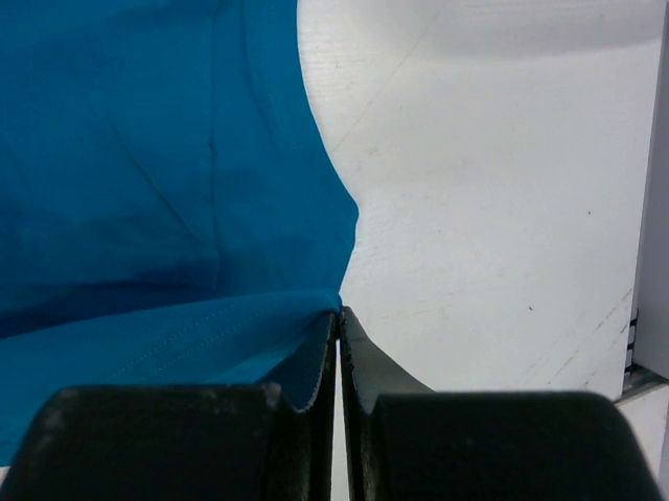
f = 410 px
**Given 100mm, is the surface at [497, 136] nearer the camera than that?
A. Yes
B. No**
B

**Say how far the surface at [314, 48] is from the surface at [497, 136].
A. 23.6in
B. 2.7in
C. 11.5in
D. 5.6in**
D

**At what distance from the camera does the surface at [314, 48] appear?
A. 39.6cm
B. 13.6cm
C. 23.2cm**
C

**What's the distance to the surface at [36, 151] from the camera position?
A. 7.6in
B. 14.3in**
A

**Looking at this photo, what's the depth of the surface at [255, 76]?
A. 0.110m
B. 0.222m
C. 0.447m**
B

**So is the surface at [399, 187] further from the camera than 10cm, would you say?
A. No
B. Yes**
B

